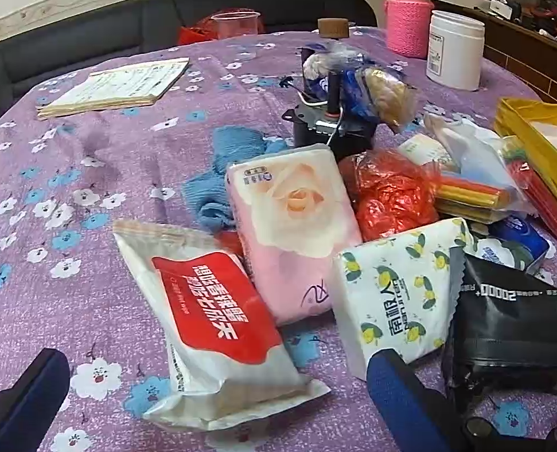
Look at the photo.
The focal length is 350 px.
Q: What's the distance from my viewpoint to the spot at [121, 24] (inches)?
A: Roughly 46.9 in.
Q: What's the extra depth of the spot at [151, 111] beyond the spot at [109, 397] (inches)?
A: About 9.5 in further away.
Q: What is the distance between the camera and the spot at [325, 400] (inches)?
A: About 5.4 in.
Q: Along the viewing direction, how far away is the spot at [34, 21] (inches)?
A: Approximately 46.4 in.
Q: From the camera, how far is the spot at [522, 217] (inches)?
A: Close to 7.6 in.
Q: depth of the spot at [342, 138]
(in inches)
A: It's roughly 8.4 in from the lens.
